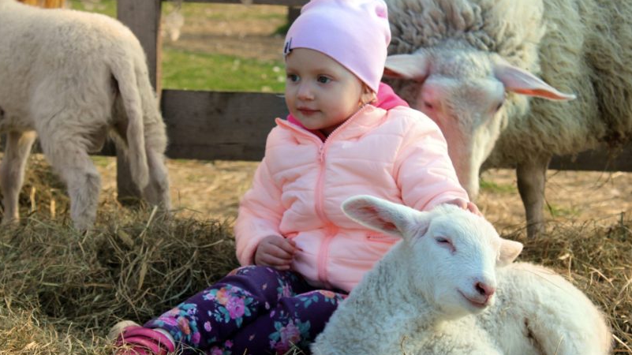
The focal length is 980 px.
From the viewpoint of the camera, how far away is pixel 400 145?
330cm

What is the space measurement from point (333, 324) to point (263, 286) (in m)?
0.41

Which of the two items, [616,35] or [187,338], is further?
[616,35]

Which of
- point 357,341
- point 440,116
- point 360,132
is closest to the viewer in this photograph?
point 357,341

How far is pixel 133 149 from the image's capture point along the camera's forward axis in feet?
14.2

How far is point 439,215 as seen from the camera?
9.01 feet

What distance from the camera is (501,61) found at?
425cm

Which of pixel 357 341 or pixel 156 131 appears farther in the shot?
pixel 156 131

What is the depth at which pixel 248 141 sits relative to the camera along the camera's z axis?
5.52 m

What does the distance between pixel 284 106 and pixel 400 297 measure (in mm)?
2780

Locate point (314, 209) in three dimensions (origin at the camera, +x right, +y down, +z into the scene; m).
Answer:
(-0.01, 0.11, 3.34)

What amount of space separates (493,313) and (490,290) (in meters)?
0.56

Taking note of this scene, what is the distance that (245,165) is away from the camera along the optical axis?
24.9 ft

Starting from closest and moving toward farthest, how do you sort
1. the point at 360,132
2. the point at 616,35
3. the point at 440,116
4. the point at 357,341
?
the point at 357,341
the point at 360,132
the point at 440,116
the point at 616,35

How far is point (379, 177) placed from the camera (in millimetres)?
3286

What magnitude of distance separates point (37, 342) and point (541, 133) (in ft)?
9.21

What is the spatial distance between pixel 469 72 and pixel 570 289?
1267mm

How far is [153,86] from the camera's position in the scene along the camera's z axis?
535 cm

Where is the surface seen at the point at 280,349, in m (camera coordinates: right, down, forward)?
(-0.12, 0.56, 3.20)

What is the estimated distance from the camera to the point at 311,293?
3.23 m

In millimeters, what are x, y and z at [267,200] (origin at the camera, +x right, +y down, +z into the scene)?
(-180, 86, 3607)

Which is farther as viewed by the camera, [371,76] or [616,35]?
[616,35]

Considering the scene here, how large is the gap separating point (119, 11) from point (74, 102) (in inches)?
49.0
